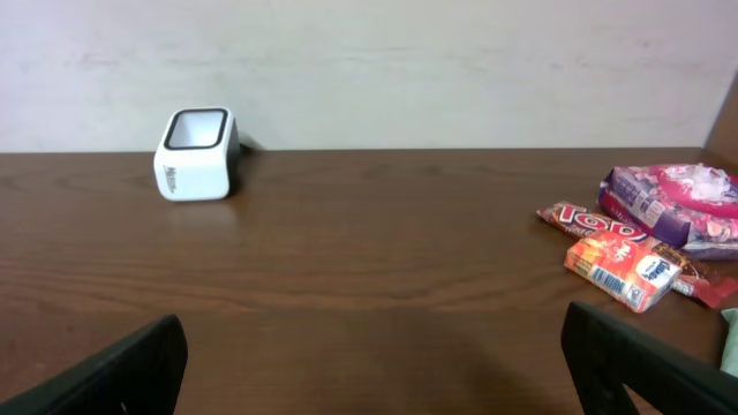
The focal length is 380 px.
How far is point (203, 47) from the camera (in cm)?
52.6
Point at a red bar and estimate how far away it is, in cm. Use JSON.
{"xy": [594, 219], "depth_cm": 39.1}
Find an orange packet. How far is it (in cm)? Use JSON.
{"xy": [622, 268], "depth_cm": 32.5}
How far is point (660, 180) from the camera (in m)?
0.392
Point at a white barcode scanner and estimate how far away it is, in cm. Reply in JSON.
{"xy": [197, 152], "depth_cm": 44.2}
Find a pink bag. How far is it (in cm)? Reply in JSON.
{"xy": [675, 208], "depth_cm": 36.0}
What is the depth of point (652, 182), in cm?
39.1
